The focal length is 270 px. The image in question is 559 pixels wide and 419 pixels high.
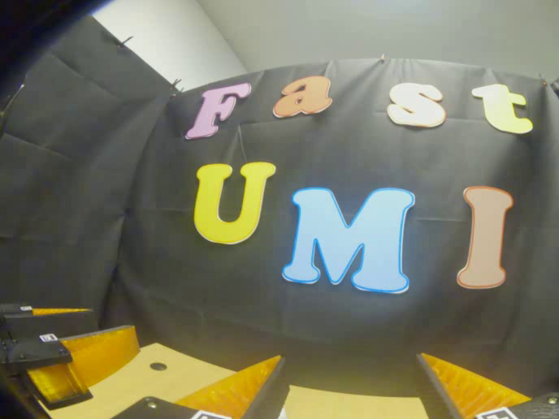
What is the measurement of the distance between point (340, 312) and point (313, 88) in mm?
869

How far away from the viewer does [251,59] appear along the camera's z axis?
1716mm

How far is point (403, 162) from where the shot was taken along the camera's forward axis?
0.650 m

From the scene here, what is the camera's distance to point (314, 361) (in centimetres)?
59.4

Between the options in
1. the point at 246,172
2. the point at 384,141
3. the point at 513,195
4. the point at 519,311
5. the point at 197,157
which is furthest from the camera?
the point at 197,157

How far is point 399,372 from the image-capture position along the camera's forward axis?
48.9 cm

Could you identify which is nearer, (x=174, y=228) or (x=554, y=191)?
(x=554, y=191)

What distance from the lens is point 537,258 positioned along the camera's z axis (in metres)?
0.396

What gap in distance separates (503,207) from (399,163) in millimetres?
315

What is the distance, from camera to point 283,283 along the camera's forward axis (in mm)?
697

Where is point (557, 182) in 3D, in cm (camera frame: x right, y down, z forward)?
(75.5, -13.8, 41.7)

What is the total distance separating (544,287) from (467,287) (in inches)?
9.00

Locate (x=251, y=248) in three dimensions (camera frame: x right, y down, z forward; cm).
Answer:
(-8.6, 12.7, 77.2)

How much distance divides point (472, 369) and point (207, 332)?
80.5cm

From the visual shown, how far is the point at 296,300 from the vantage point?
66.6 centimetres

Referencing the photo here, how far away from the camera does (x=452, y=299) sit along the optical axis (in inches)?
18.90

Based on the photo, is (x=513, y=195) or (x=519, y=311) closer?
(x=519, y=311)

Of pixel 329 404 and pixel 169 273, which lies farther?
pixel 169 273

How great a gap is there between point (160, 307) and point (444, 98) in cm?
129.7

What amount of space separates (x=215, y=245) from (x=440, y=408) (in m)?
0.810

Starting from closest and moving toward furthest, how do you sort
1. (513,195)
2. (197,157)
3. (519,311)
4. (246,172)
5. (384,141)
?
(519,311) < (513,195) < (384,141) < (246,172) < (197,157)

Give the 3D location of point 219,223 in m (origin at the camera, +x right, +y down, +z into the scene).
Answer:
(-0.197, 0.047, 0.842)

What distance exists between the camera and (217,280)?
0.788 m
